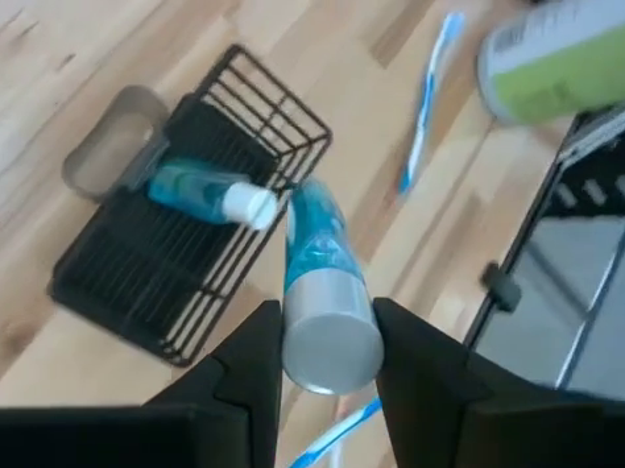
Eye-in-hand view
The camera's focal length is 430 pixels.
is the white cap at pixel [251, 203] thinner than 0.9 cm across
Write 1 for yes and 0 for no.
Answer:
0
